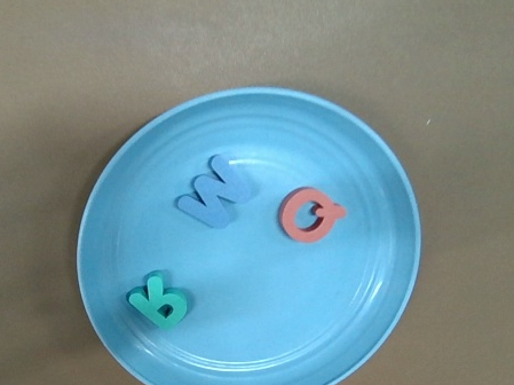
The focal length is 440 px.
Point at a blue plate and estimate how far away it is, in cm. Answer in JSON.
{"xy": [305, 305], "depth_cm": 28.5}
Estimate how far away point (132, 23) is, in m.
0.233
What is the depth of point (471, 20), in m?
0.240
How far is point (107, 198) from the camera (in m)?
0.244
